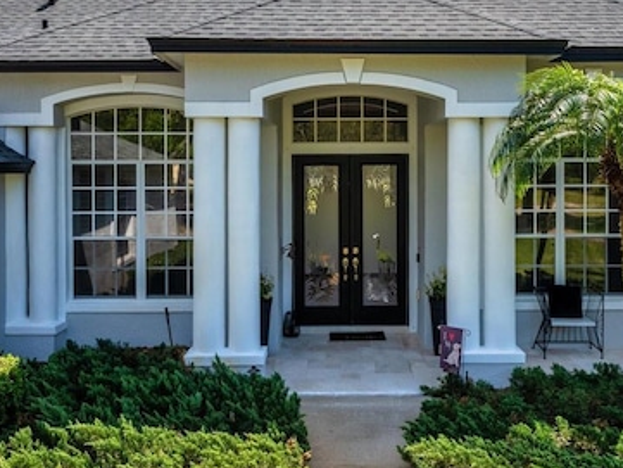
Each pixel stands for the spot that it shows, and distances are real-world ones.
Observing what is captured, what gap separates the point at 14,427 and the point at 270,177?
475cm

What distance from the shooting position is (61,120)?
8.86 m

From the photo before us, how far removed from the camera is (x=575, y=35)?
26.1ft

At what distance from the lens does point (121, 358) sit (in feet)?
24.8

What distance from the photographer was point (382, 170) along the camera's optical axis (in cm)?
999

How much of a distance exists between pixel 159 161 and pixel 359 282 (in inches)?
145

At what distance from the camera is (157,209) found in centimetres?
927

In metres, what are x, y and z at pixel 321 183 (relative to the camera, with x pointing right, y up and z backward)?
(0.18, 0.83, -10.11)

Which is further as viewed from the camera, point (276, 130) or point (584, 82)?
point (276, 130)

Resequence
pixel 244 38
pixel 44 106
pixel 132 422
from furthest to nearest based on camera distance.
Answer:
pixel 44 106 > pixel 244 38 > pixel 132 422

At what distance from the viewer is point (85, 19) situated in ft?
32.8

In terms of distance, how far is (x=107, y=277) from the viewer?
929cm

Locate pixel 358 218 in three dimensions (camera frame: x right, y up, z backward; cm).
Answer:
(78, 27, -1009)

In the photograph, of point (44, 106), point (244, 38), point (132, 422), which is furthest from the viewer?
point (44, 106)

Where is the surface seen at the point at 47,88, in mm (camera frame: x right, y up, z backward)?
(-3614, 2005, -8597)

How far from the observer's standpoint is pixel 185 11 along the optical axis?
864 cm

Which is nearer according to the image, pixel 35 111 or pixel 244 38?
pixel 244 38

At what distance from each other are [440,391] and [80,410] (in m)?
3.62

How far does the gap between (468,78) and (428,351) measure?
12.8 feet

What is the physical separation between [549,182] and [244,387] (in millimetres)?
5426

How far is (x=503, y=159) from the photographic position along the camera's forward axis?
6649 mm

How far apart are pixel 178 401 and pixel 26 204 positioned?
4.27m

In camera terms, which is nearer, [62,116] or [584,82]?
[584,82]
